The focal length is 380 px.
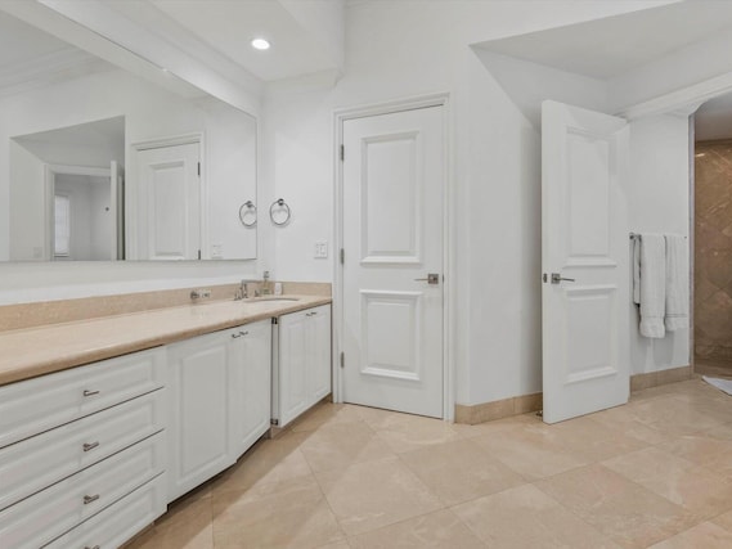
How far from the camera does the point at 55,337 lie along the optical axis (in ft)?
4.50

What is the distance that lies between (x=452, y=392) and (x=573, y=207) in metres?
1.48

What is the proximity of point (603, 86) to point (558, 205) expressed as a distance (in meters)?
1.19

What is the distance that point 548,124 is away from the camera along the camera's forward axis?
251cm

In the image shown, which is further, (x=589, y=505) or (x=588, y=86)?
(x=588, y=86)

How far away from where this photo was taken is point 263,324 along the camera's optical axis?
208cm

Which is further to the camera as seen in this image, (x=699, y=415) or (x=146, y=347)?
(x=699, y=415)

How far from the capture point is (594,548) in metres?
1.43

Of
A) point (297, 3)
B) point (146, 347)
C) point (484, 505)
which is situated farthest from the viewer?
point (297, 3)

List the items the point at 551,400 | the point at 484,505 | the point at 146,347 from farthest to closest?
the point at 551,400 → the point at 484,505 → the point at 146,347

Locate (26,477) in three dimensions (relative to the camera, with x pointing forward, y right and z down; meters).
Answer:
(1.01, -0.91, 0.55)

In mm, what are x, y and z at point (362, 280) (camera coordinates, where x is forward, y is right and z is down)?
(2744, -30, 46)

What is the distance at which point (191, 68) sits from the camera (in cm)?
229

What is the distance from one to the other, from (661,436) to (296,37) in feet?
10.7

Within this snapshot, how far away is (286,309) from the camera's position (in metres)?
2.20

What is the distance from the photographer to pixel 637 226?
10.5 ft

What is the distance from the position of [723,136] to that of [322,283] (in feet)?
14.9

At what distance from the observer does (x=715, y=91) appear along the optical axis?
7.94 feet

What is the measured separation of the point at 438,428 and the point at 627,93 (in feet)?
9.05

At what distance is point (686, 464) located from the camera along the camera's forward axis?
2.02 m

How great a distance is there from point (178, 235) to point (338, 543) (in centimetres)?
179

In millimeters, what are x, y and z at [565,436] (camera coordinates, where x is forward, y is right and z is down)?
(2334, 1198, 975)
